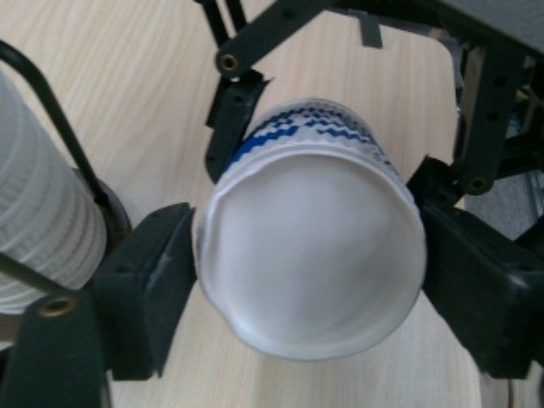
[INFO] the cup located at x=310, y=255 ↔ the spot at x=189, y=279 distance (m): 0.03
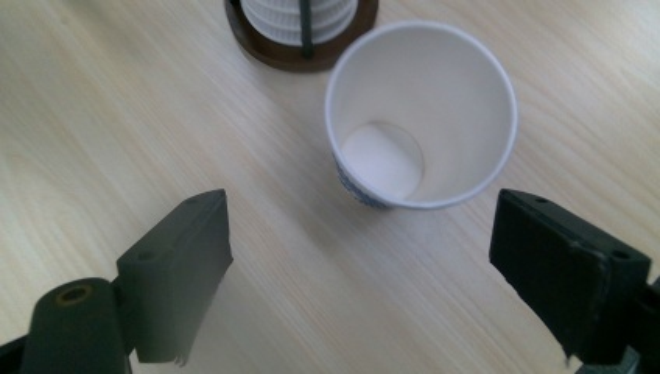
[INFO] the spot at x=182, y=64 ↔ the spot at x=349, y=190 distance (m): 0.14
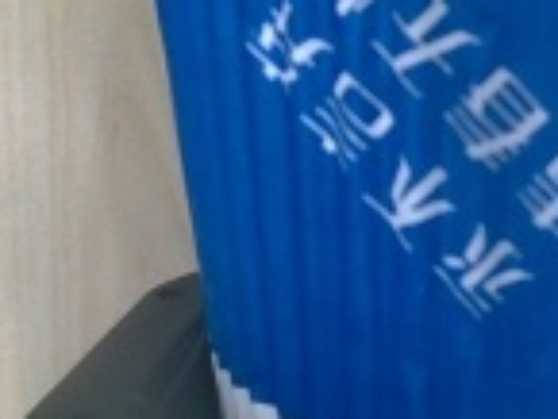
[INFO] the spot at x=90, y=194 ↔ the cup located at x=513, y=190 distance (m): 0.16
